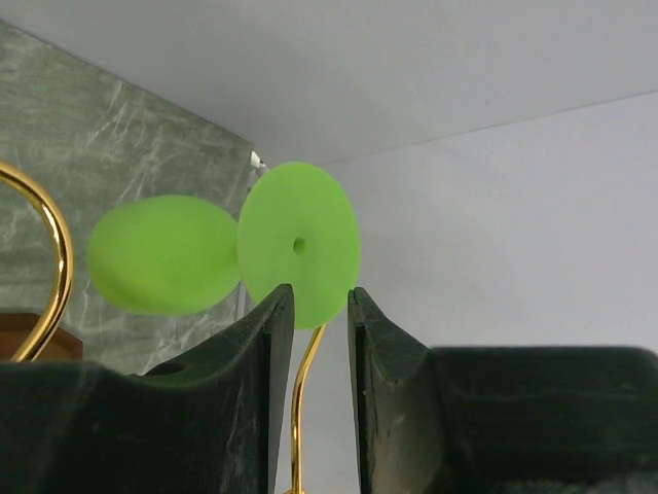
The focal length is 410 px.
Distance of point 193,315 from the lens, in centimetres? Its depth is about 42.6cm.
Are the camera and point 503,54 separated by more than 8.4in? yes
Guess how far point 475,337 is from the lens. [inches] It's about 13.7in away.
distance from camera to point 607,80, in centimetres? I'd estimate 29.8cm.
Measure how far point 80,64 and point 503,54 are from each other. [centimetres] It's about 35.0cm.
